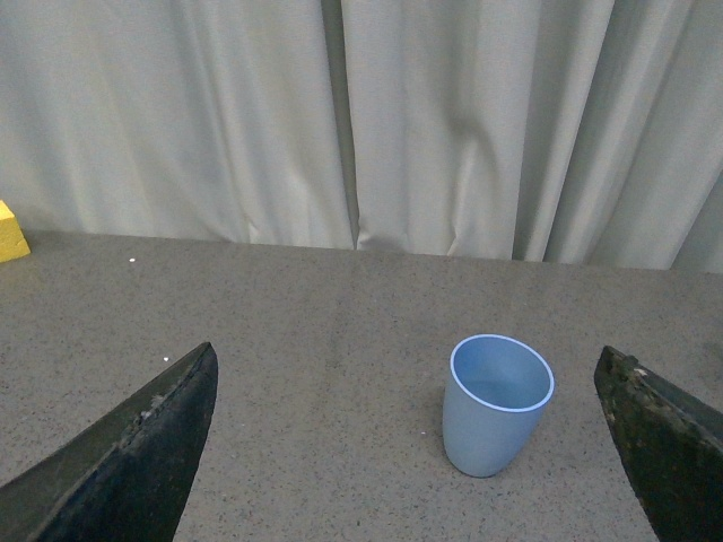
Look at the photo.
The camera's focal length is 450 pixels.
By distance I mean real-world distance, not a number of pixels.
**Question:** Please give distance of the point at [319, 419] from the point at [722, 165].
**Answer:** Straight line: 24.5 inches.

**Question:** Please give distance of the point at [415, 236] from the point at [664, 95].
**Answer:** Straight line: 14.5 inches.

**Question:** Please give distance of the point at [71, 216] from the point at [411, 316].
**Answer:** Straight line: 20.6 inches.

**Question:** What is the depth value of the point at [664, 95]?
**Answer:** Roughly 22.7 inches.

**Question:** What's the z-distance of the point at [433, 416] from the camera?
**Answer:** Close to 17.0 inches.

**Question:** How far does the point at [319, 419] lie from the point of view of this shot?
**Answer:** Maybe 16.7 inches.

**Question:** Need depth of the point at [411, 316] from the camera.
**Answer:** Somewhere near 22.3 inches.

